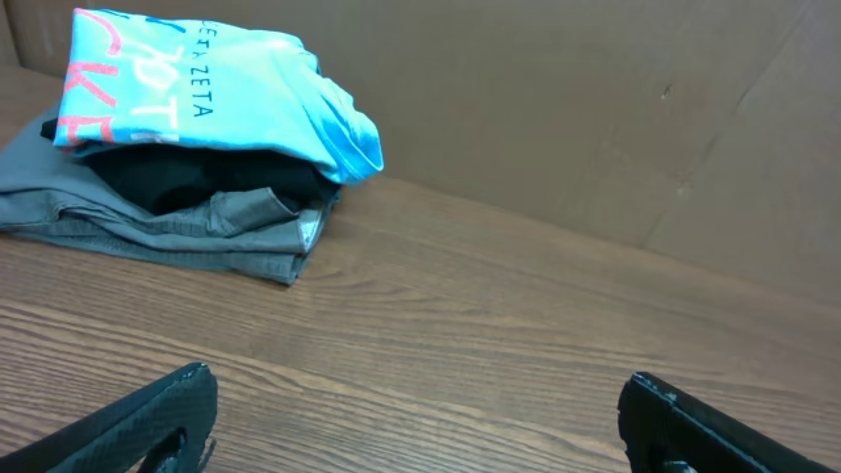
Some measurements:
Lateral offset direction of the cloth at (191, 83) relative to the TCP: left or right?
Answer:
left
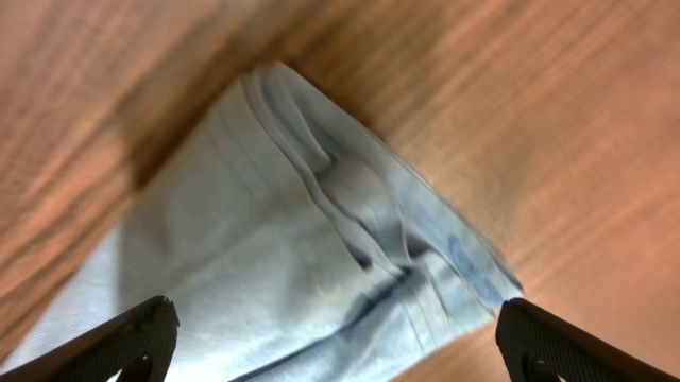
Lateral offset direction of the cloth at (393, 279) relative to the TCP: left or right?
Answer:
right
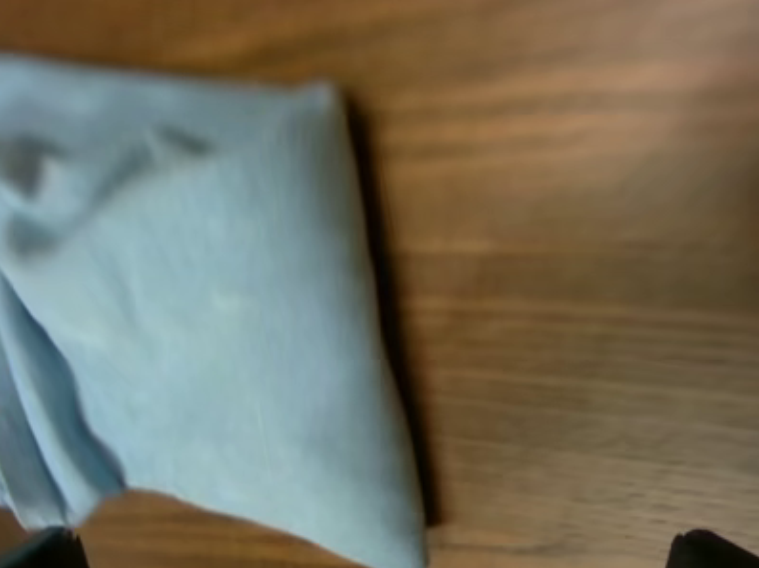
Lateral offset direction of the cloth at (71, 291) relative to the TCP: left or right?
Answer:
left
